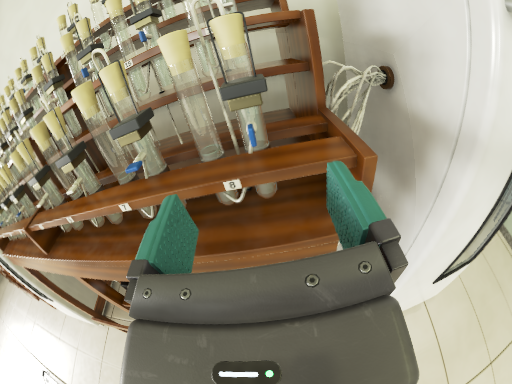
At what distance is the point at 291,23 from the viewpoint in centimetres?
29.1

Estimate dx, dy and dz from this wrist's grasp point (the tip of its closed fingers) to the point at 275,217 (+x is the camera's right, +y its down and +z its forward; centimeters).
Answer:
(2.8, 3.0, 15.3)

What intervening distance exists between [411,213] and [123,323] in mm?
1946

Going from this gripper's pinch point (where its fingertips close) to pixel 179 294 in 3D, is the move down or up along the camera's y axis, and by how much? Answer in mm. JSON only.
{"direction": "down", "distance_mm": 31}

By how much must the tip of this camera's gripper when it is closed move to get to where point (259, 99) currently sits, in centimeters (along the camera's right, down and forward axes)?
(0.4, -10.5, 7.1)

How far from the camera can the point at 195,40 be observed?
0.833 ft

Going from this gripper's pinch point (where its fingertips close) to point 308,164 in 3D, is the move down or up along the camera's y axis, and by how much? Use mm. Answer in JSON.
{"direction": "up", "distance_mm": 35}

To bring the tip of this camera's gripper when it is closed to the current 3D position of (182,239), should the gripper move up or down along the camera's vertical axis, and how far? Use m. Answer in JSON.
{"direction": "down", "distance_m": 0.024}

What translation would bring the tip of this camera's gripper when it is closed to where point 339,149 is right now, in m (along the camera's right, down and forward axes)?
(0.096, -0.055, 0.085)

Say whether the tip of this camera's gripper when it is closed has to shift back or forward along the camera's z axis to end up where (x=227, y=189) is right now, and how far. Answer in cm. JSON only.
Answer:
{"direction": "forward", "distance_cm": 9.2}

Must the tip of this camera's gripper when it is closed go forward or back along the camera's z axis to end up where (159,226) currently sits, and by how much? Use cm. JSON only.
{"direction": "back", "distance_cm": 2.8}

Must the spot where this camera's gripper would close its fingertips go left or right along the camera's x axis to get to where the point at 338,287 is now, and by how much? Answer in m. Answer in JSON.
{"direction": "right", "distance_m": 0.026}

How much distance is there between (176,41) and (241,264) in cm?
30.1

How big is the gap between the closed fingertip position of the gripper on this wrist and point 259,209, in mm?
173

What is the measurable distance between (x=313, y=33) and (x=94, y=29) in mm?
547

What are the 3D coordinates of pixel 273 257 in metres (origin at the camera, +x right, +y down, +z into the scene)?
(0.025, 0.093, 0.278)

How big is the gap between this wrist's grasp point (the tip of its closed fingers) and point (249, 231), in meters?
0.152

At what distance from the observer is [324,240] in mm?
245

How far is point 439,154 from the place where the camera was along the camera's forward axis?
0.935 feet

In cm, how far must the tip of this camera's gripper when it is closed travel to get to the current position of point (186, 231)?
5.0
